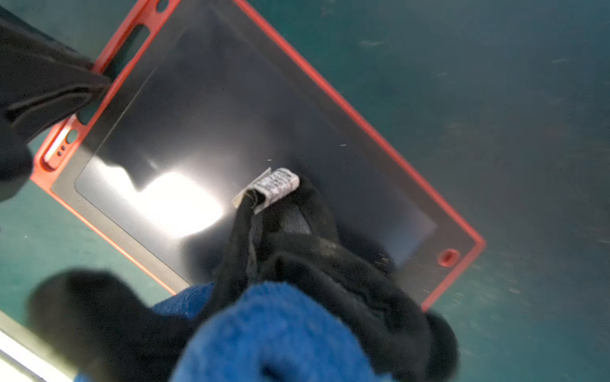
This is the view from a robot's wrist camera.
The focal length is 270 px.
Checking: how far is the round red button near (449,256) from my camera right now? About 175mm
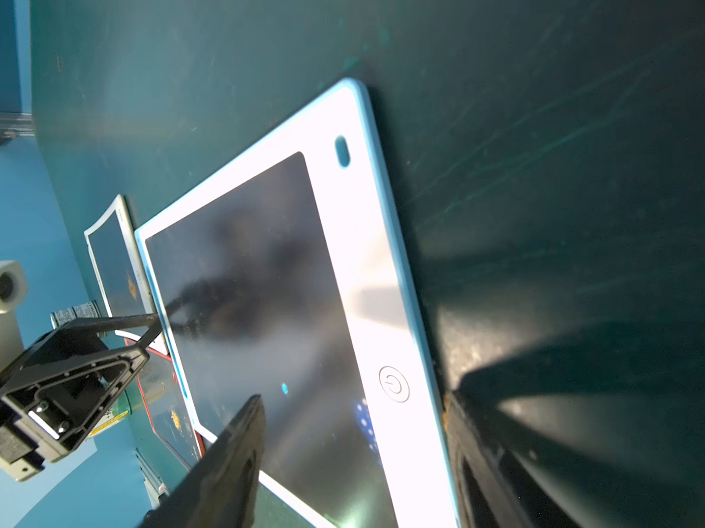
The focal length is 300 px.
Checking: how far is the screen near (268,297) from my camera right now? About 151mm
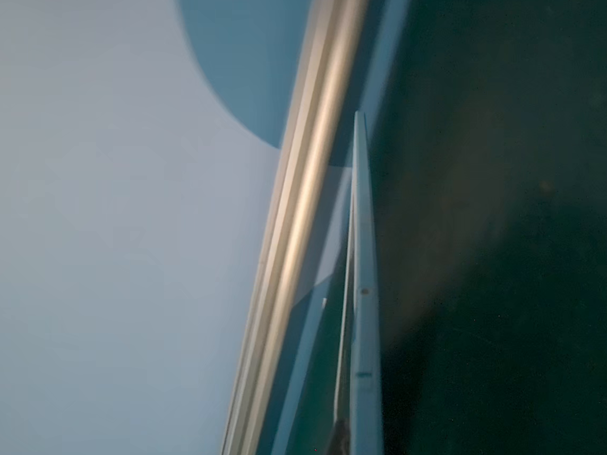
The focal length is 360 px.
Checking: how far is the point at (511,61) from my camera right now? About 200mm
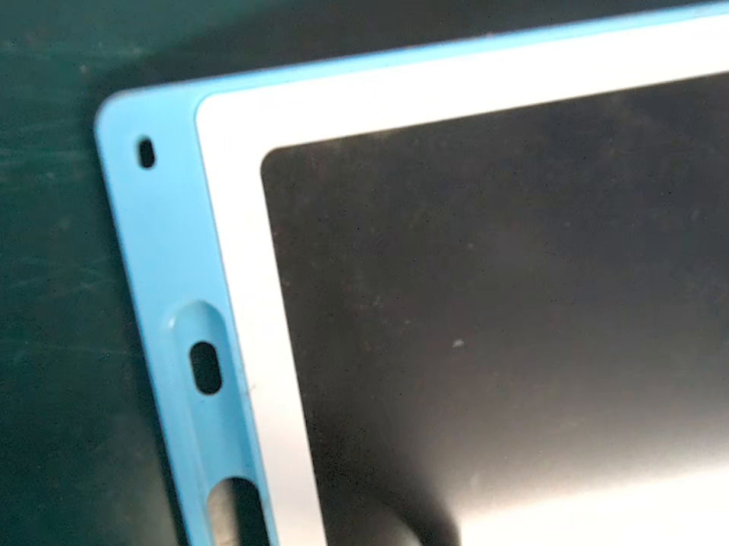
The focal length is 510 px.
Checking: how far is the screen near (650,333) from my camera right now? About 96mm
